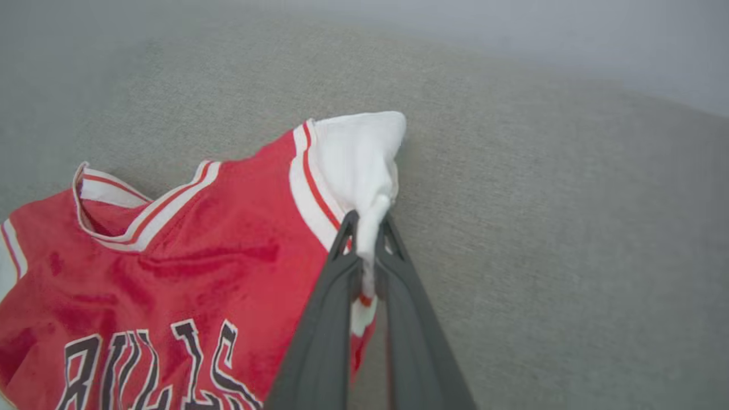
Please report the distance between the lens and pixel (441,145).
A) 44.6 centimetres
B) 23.0 centimetres
C) 11.8 centimetres
Answer: B
Please report the distance between the lens and pixel (642,118).
A) 50.3 centimetres
B) 103.8 centimetres
C) 24.4 centimetres
Answer: C
Please report the distance between the lens and pixel (538,50).
A) 41.4 centimetres
B) 23.2 centimetres
Answer: A
